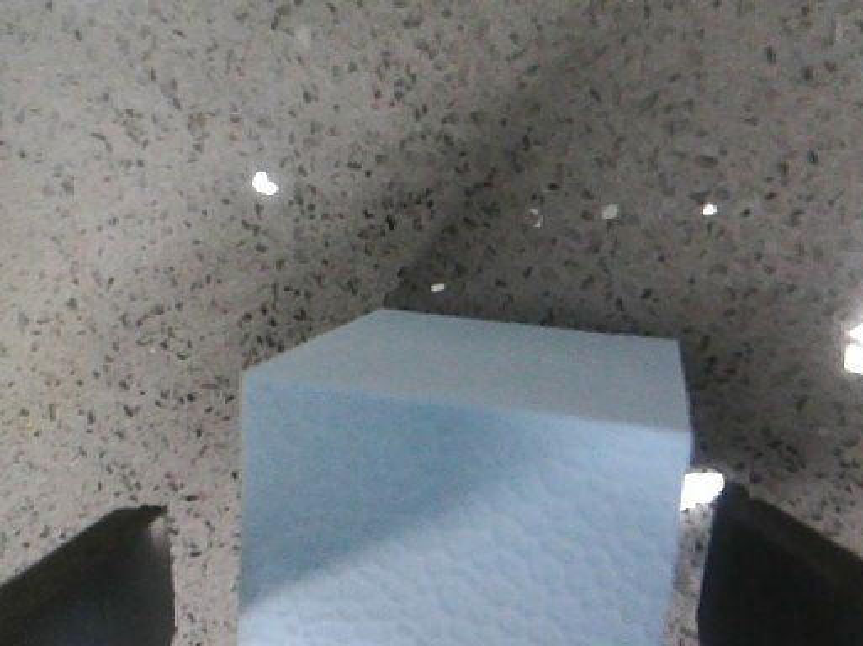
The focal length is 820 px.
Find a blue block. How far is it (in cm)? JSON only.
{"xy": [461, 483], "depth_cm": 10.7}
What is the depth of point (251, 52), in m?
0.167
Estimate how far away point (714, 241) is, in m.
0.150
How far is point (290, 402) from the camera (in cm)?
11.2
